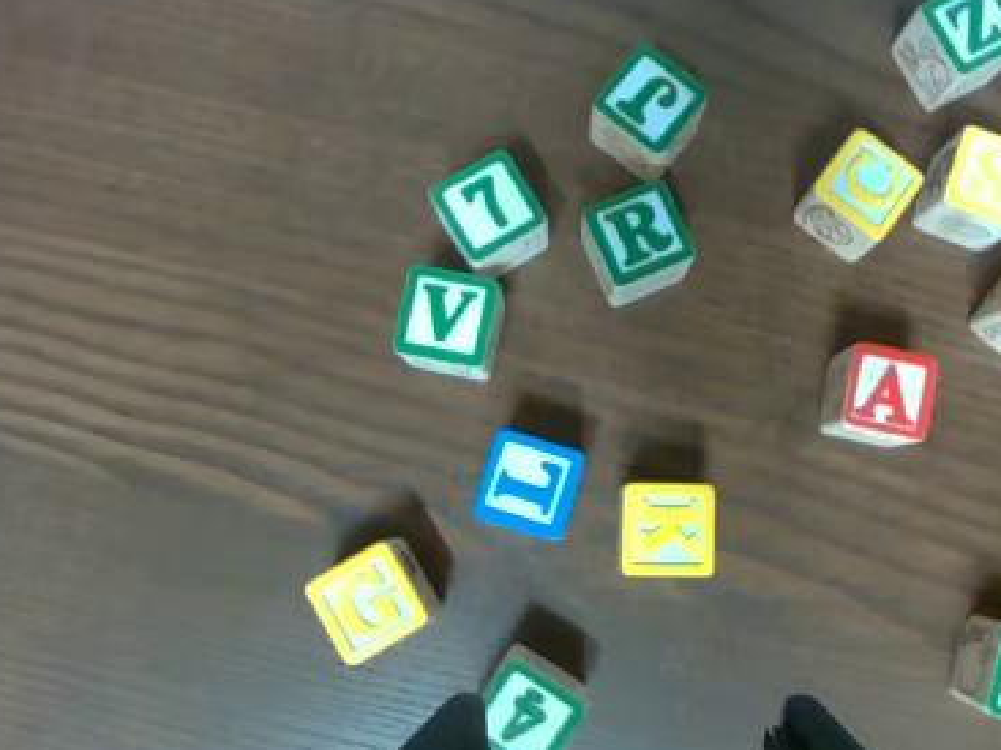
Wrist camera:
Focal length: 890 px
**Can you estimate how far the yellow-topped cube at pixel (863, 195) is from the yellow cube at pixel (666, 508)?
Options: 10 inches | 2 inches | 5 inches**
5 inches

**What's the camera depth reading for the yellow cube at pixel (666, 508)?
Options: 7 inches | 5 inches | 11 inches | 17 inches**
11 inches

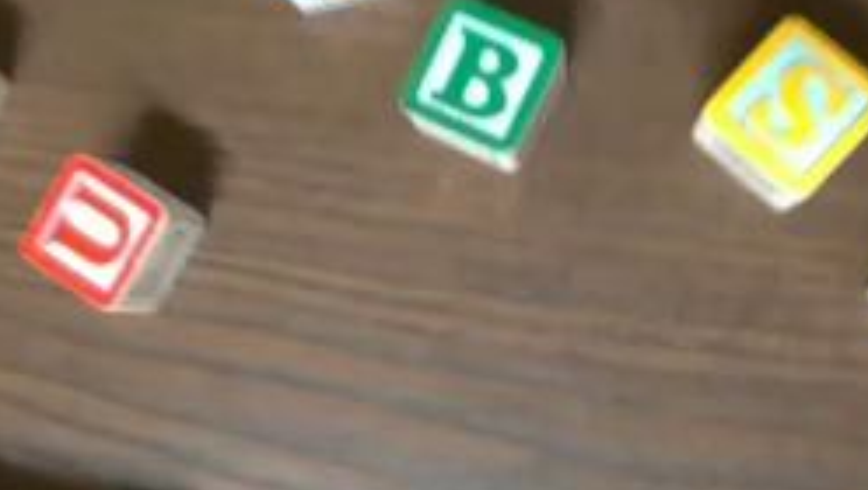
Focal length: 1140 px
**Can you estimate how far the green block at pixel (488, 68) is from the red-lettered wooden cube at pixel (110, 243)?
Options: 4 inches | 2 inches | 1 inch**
4 inches

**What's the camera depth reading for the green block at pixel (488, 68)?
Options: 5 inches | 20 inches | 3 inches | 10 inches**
10 inches

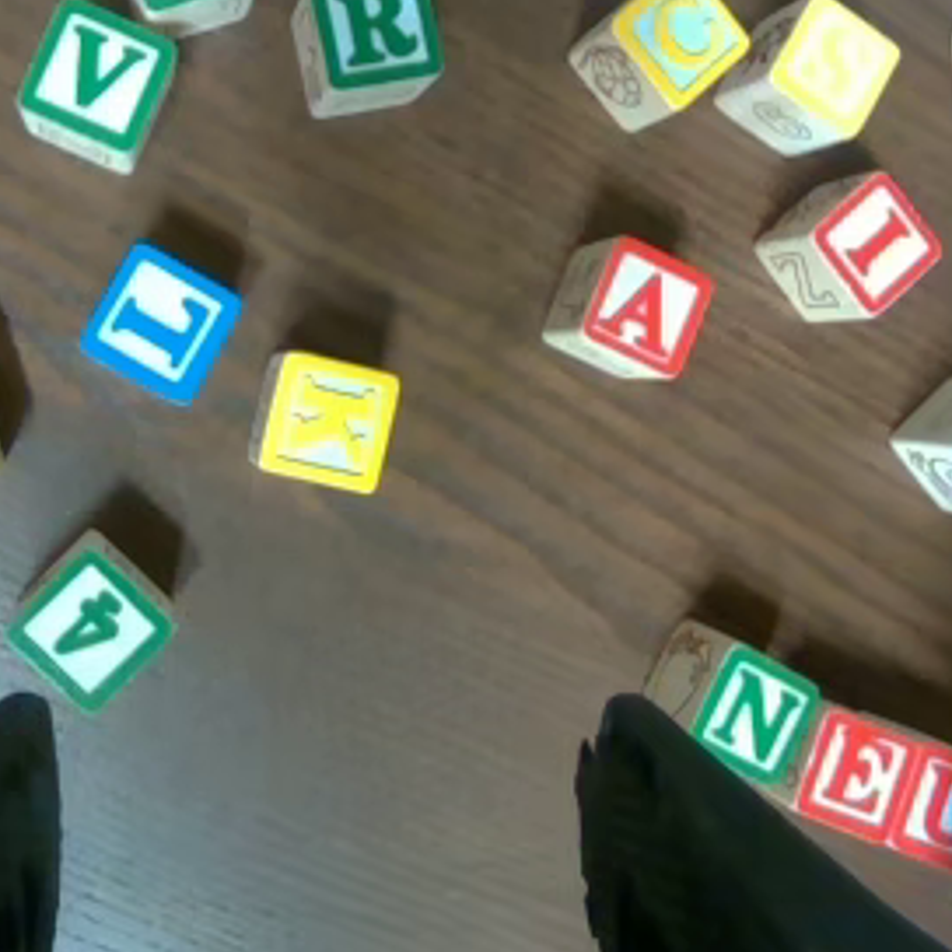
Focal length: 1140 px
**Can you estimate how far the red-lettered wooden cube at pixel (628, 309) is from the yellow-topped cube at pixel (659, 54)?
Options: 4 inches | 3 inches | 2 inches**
3 inches

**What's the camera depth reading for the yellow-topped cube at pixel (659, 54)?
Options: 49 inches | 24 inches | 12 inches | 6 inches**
12 inches

